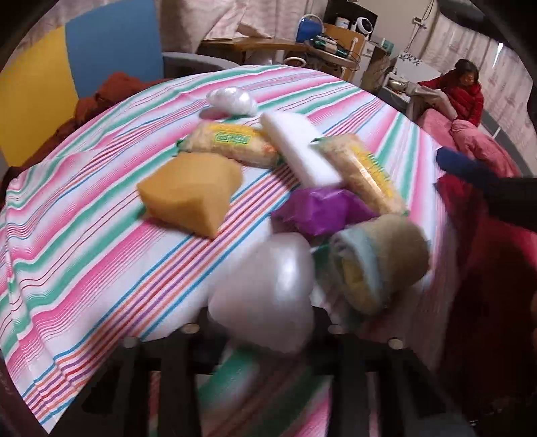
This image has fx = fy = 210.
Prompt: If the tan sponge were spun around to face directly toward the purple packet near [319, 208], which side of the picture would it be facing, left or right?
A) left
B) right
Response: B

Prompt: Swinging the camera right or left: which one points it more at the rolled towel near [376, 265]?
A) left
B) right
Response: B

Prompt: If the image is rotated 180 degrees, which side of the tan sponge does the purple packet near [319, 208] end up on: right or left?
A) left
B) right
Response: A

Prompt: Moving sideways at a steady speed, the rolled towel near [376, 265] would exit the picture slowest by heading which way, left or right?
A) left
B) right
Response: A

